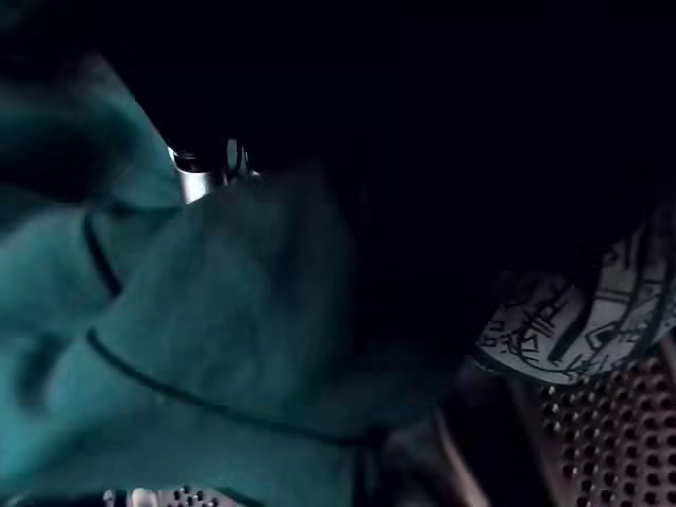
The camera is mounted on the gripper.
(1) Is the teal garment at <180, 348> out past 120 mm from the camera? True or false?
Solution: False.
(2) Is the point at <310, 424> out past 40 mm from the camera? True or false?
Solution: True.
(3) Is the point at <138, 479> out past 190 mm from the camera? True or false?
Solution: False.
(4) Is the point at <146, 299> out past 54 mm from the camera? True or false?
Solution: True.
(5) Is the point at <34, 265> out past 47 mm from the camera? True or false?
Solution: True.
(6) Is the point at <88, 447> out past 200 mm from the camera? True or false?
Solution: False.
